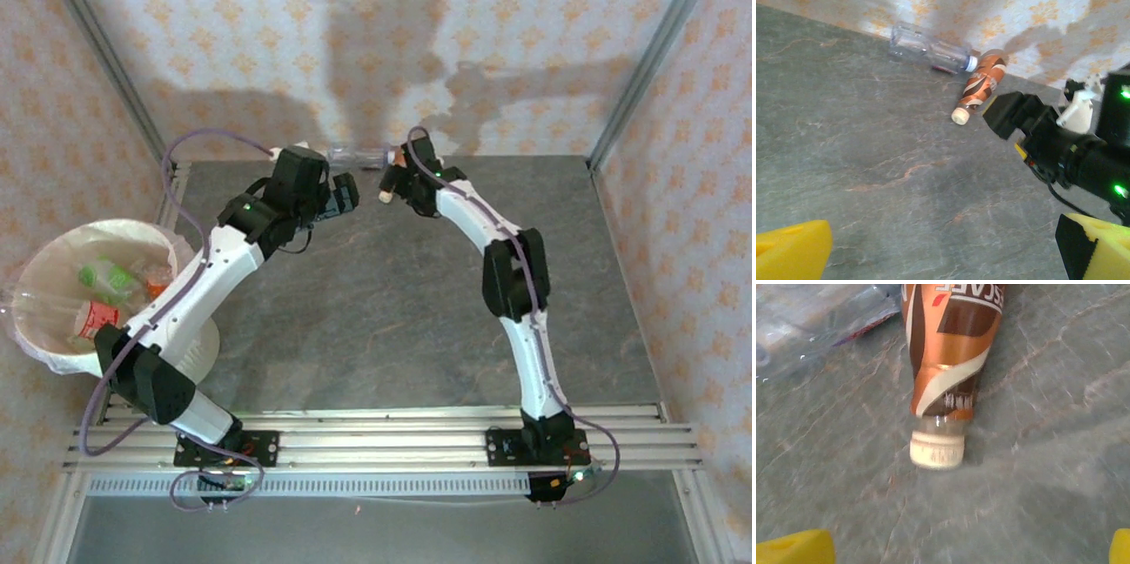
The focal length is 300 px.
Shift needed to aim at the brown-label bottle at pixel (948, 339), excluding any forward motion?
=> left 12 mm, then up 46 mm
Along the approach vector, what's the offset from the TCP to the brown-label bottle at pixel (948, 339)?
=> 92 mm
